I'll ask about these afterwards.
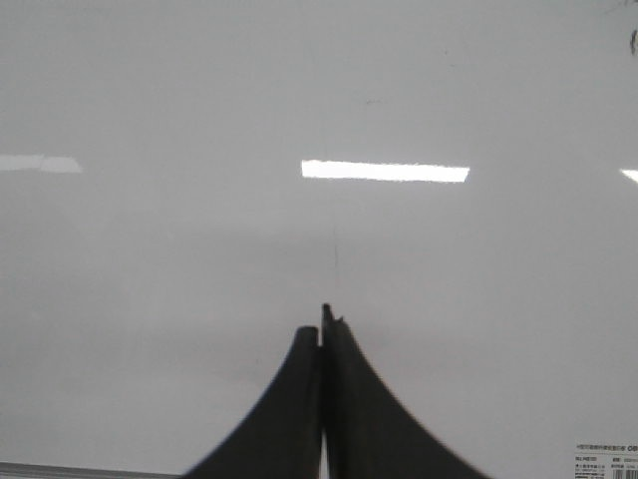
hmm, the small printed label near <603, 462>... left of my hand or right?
To line up with the small printed label near <603, 462>, the gripper must shift right.
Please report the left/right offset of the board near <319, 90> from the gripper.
The arm's lateral step to align the jaws with the board near <319, 90> is 0.1 in left.
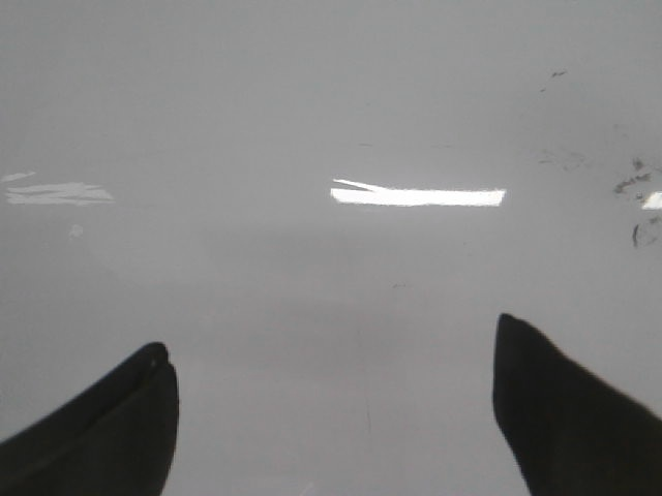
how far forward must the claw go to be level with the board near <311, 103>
Moving straight along its axis, the tool tip reaches the level of the board near <311, 103> after 10.7 in.
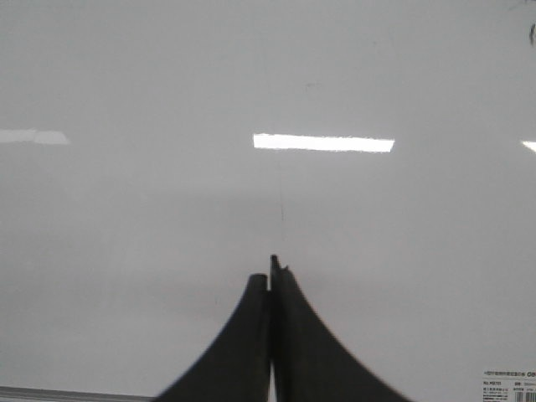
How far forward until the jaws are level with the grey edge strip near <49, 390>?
For the fingertips to be even with the grey edge strip near <49, 390>, the arm must advance 6.0 in.
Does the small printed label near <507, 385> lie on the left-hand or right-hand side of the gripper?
Horizontally, the small printed label near <507, 385> is offset from the gripper to the right.
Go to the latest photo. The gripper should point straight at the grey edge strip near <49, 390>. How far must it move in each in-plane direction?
To face the grey edge strip near <49, 390> head-on, the hand should translate 6.8 in left and 7.5 in down.
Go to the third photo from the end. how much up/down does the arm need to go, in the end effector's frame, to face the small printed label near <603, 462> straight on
Measured in the wrist cam image, the small printed label near <603, 462>'s vertical distance from the end effector's aim line is 6.4 in down.
